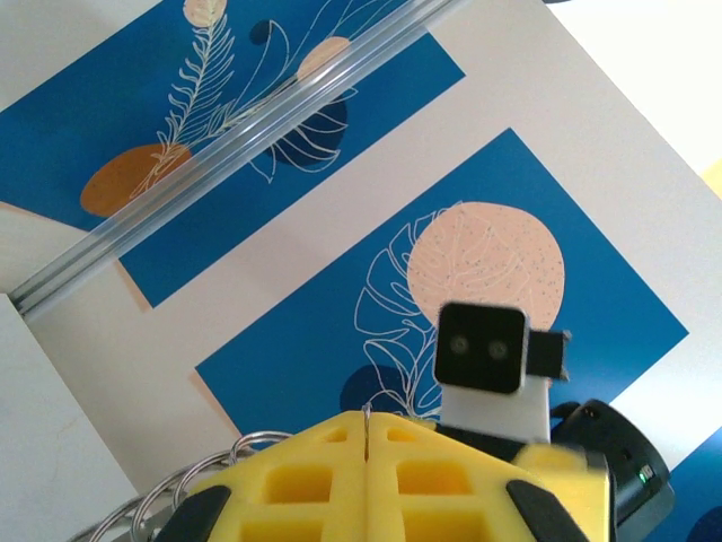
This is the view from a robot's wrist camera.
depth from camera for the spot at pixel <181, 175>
67.3 centimetres

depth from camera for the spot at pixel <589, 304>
67.1 centimetres

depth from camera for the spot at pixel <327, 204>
69.5 centimetres

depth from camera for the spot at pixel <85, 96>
45.5 centimetres

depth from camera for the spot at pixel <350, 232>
68.9 centimetres

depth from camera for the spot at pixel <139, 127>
54.3 centimetres

